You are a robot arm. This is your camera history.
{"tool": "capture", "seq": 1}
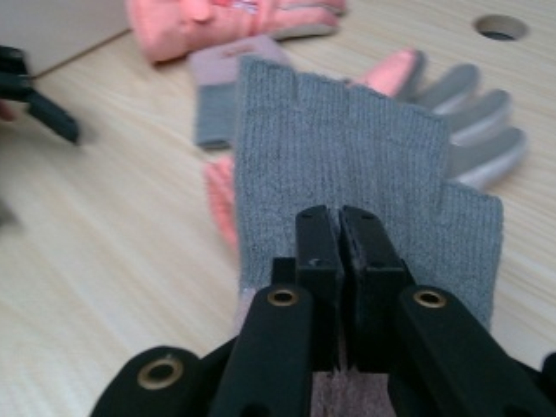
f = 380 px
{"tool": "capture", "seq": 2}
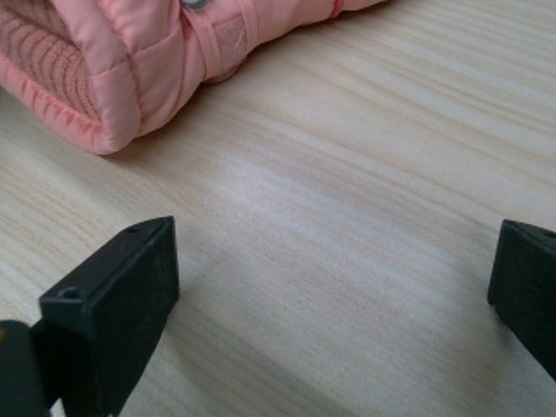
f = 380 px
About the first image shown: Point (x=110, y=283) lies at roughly 22.5 centimeters from the camera.
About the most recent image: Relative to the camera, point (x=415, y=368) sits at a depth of 9.2 centimeters.
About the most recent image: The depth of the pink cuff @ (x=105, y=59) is 8.9 centimeters.
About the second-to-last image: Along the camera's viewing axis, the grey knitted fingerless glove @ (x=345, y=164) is 13.9 centimeters out.
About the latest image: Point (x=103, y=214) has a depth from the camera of 11.7 centimeters.
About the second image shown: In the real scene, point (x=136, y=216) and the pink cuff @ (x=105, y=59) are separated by 4.6 centimeters, point to point.
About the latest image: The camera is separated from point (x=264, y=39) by 13.4 centimeters.
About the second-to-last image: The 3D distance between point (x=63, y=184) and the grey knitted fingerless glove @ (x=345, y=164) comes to 22.5 centimeters.
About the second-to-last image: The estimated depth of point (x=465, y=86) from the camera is 25.6 centimeters.
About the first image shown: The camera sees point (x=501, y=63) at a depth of 30.7 centimeters.
